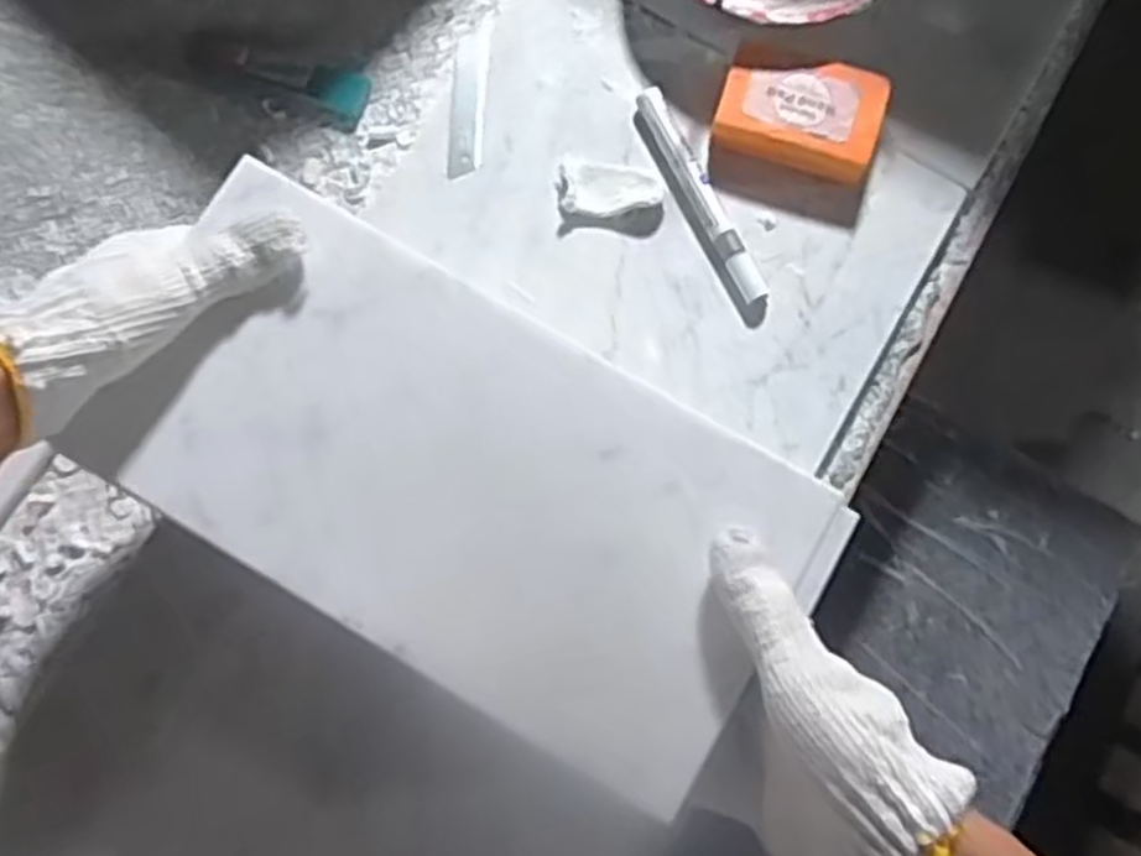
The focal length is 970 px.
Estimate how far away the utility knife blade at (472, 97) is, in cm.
60.0
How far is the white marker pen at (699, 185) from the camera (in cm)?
57.5
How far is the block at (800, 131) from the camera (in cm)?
57.4
